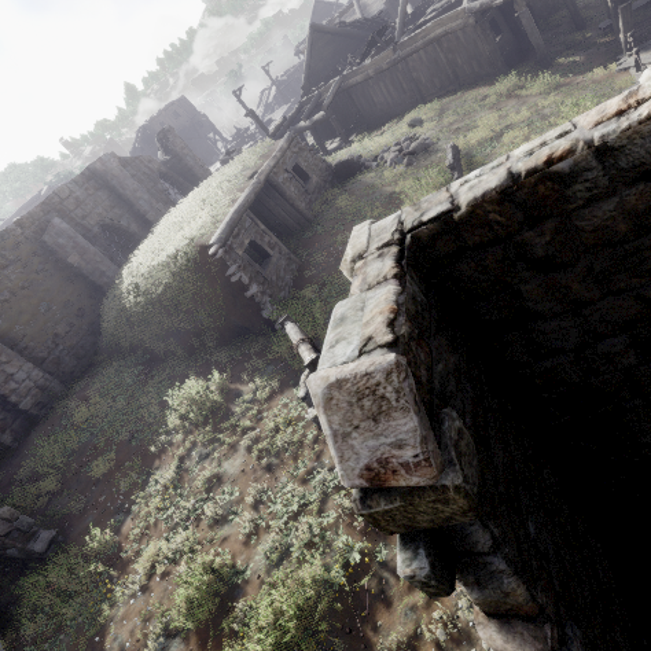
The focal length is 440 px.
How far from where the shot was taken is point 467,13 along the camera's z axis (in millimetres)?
18592

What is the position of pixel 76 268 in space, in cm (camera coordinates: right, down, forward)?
(-948, -228, 1765)

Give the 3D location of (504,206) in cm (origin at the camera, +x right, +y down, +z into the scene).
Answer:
(116, -77, 268)

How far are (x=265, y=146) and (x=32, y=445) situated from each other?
42.5 feet

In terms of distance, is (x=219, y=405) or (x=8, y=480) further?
(x=8, y=480)

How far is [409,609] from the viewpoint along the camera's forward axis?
21.1 ft

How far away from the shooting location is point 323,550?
7.55m

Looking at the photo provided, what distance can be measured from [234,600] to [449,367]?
6896mm

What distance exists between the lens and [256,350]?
12.6 meters

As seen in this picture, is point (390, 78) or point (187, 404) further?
point (390, 78)

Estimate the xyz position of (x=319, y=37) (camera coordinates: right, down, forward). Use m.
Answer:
(-0.40, -20.81, 30.32)

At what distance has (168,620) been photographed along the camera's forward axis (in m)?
7.98

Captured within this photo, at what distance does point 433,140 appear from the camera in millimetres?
17552

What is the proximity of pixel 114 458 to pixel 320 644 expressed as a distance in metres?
7.58

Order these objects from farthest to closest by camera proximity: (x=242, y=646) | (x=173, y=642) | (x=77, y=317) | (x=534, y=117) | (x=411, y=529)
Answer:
(x=77, y=317)
(x=534, y=117)
(x=173, y=642)
(x=242, y=646)
(x=411, y=529)

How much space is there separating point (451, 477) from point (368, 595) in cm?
580

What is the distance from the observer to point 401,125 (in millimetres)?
22008

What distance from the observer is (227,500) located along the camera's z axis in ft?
30.9

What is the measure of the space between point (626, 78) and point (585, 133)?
17.5 m

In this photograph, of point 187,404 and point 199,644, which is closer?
point 199,644

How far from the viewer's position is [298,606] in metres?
6.81

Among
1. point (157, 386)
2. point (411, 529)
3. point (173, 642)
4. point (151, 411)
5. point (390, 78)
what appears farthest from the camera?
point (390, 78)

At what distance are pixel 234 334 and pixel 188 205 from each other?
581 centimetres
